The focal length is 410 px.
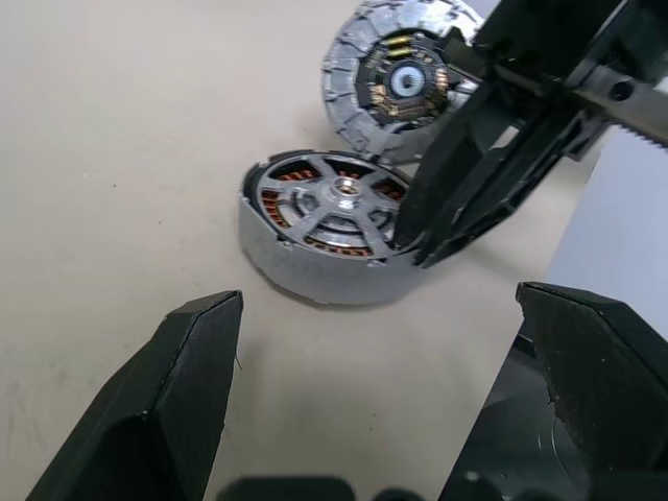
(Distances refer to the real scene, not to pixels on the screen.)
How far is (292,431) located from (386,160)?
12.0cm

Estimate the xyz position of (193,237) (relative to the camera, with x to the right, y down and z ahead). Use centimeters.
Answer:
(-6.0, -0.7, 17.6)

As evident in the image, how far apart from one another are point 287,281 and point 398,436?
0.221 feet

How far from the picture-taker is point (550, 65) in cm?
11.4

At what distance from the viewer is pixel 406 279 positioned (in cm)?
16.3

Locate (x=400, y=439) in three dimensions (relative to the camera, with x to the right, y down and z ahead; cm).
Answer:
(2.2, 6.3, 13.8)

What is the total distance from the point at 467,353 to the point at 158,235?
0.137 meters

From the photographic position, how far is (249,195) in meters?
0.164

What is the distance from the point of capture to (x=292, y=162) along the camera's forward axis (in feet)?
0.593

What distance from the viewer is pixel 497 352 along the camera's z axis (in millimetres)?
169

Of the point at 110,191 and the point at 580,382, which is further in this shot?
the point at 110,191

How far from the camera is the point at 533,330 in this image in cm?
9.7

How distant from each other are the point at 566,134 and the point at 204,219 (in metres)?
0.144

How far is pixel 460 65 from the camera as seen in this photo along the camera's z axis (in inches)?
5.94

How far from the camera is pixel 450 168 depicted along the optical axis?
13.4cm

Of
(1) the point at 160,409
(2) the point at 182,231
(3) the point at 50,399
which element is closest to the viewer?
(1) the point at 160,409

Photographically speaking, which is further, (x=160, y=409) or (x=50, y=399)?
(x=50, y=399)
